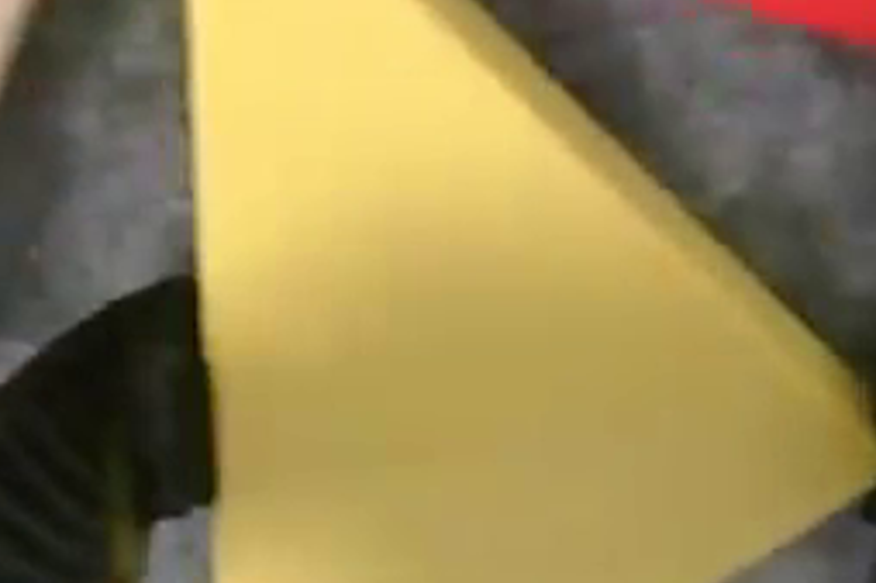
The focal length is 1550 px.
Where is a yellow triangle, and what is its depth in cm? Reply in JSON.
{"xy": [515, 415], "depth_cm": 11.0}
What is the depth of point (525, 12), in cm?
10.6
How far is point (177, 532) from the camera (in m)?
0.128
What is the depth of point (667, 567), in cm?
11.5
